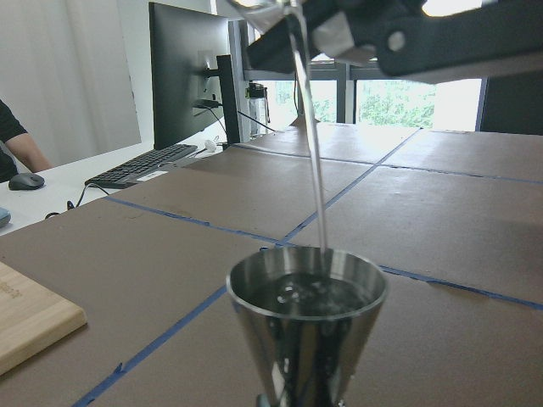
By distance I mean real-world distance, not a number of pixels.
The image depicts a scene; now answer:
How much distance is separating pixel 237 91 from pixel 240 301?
1.05 m

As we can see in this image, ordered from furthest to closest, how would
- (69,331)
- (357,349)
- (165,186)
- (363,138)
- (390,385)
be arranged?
(363,138) > (165,186) > (69,331) > (390,385) > (357,349)

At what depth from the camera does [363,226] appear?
0.58 meters

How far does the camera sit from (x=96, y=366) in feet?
1.13

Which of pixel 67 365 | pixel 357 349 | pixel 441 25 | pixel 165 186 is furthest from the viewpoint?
pixel 165 186

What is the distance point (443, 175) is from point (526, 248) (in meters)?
0.30

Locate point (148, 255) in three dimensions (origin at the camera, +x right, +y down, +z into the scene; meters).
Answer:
(-0.165, 0.067, 0.529)

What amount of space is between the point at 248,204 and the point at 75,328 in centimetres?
34.8

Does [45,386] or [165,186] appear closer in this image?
[45,386]

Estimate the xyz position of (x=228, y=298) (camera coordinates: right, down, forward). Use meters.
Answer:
(-0.047, 0.102, 0.431)

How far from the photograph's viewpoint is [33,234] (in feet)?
2.00

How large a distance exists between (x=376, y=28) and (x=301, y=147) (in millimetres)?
829

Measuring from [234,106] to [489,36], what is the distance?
1.02m

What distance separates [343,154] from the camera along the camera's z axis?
0.94 meters

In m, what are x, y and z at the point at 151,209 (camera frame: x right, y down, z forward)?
(-0.209, 0.006, 0.684)

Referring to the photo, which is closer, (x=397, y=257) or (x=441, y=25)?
(x=441, y=25)

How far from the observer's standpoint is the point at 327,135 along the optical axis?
1.15 meters

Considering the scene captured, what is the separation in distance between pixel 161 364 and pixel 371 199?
448 mm

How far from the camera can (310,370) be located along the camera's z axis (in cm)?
18.0

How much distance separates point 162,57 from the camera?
2.886ft

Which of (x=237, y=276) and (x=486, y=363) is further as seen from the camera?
(x=486, y=363)

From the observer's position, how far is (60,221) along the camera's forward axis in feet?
2.14

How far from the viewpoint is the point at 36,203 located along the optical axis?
1.03 meters
